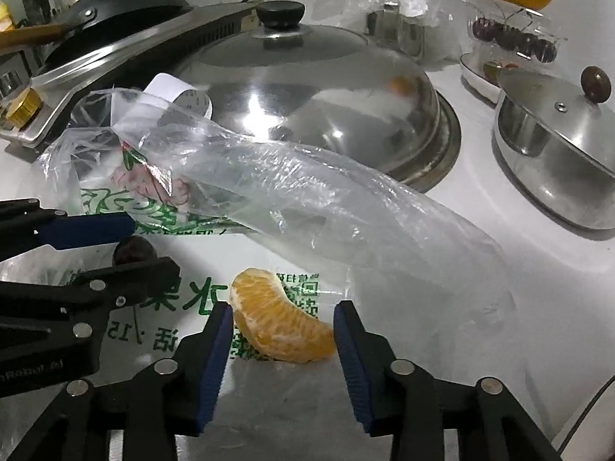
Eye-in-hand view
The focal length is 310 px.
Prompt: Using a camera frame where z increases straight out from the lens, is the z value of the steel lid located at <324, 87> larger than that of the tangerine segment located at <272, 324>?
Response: yes

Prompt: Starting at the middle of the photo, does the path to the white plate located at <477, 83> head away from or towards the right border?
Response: towards

